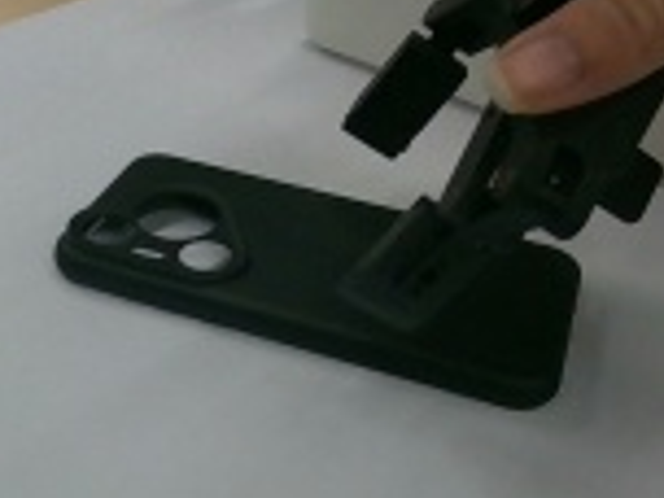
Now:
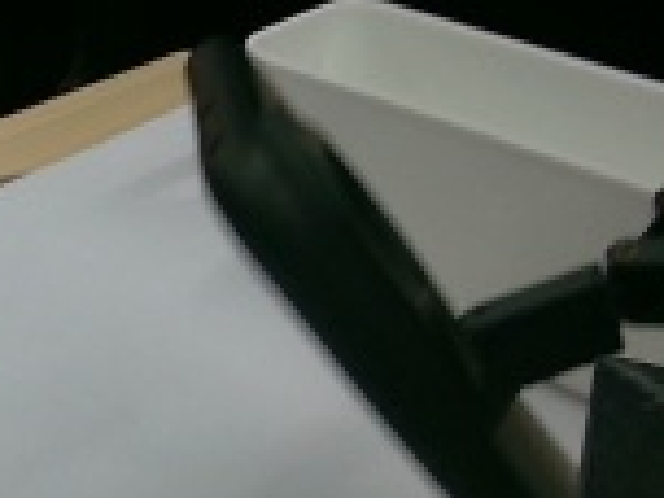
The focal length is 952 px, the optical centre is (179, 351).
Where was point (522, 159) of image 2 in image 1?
out of view
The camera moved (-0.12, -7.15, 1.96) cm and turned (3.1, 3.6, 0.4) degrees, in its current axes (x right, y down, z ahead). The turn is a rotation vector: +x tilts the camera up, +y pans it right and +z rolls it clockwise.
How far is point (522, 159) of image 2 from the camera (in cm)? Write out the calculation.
Same point in image 1: out of view, so can't triangulate
Depth by eye: about 33.4 cm
